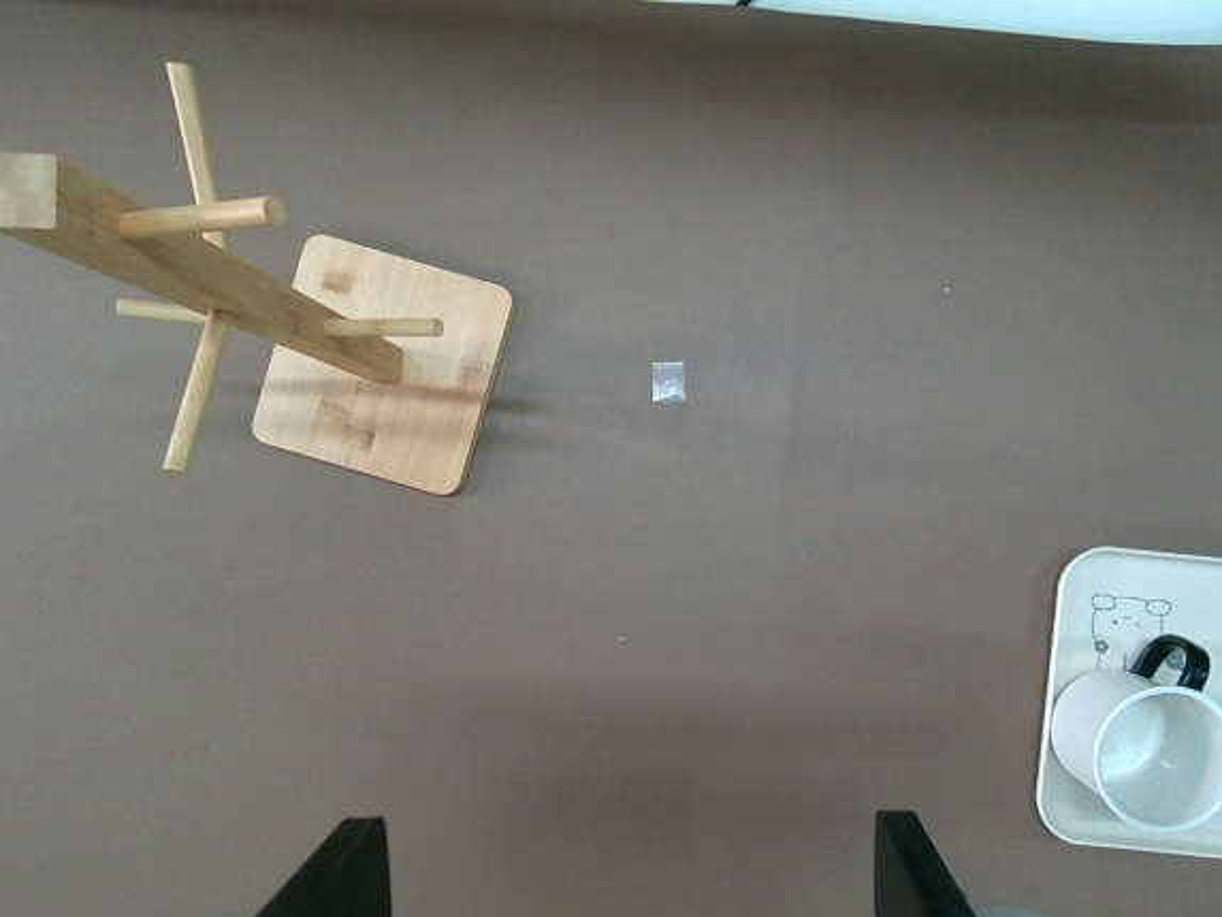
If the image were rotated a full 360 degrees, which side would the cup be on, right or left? right
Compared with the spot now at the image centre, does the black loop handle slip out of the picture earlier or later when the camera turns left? earlier
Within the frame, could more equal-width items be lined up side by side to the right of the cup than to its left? no
